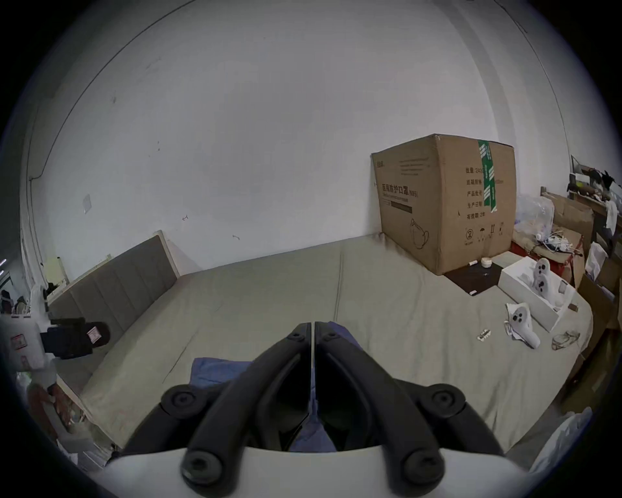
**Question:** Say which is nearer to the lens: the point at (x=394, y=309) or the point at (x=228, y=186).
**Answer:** the point at (x=394, y=309)

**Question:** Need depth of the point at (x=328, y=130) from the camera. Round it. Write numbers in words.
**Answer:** ninety-two centimetres

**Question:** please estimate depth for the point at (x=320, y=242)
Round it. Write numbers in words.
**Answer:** one hundred seventeen centimetres

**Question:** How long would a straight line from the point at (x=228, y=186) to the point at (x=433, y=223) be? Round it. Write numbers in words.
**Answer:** one hundred nine centimetres

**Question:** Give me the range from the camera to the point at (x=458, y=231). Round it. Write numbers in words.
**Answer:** fifty-two centimetres

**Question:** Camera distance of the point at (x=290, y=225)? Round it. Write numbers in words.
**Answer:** one hundred twelve centimetres

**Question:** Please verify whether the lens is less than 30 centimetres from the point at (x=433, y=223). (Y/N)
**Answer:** N

